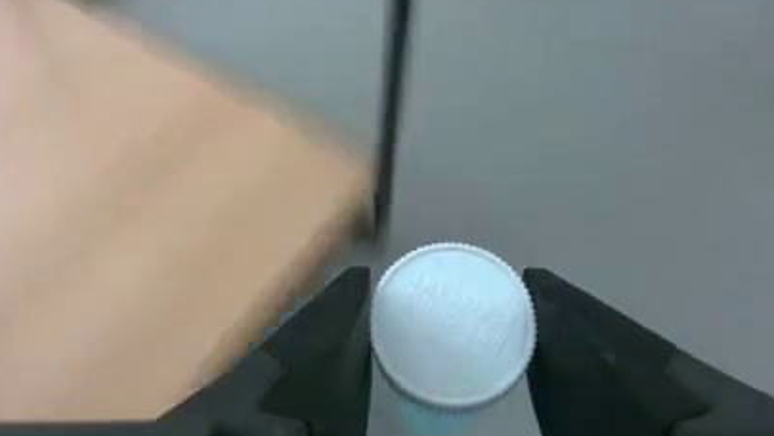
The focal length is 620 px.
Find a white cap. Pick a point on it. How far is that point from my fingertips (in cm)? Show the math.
Where the fingertips would meet: pixel (449, 295), depth ≈ 11.0 cm
White cap: pixel (451, 326), depth ≈ 9.1 cm
Forward = object depth - fingertip depth = 9.1 - 11.0 = -1.9 cm
Right of the fingertips ≈ -0.1 cm
Down from the fingertips ≈ 0.1 cm
Straight-line distance = √(forward² + right² + down²) = √((-1.9)² + (-0.1)² + 0.1²) = 1.9 cm
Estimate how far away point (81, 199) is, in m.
0.200
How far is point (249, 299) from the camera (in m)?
0.184
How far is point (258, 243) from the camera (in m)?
0.195
